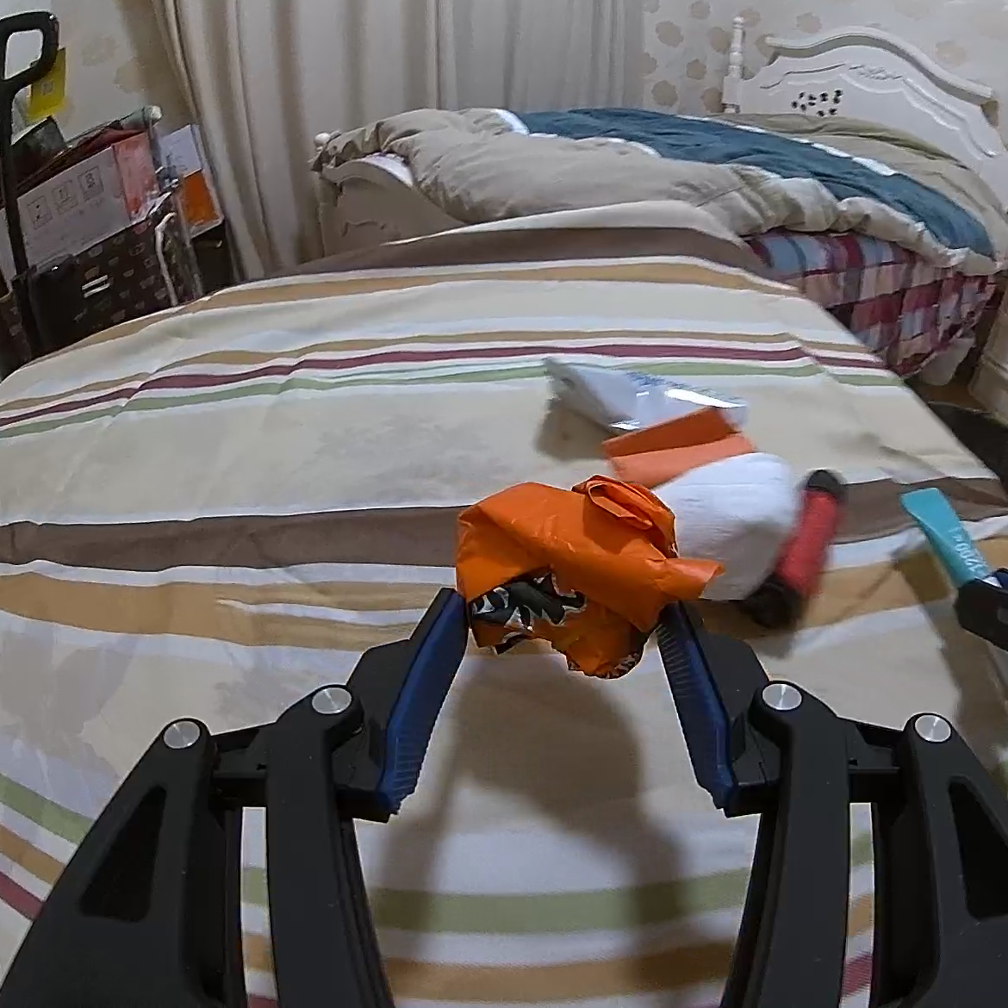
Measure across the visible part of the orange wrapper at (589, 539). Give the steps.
Physical size ~ 3.8 cm
Opposite edges: (560, 652), (606, 477)
Apparent size = sqrt((606 - 560)**2 + (652 - 477)**2) = 181 px
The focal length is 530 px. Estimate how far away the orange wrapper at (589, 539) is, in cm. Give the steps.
Distance from the camera = focal length * physical size / apparent size = 530 * 3.8 / 181 = 11.1 cm
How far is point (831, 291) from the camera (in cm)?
66.1
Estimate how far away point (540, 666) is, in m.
0.154
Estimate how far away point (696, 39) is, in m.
1.948
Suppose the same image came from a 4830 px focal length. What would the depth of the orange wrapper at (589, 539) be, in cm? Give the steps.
Distance from the camera = focal length * physical size / apparent size = 4830 * 3.8 / 181 = 101.4 cm
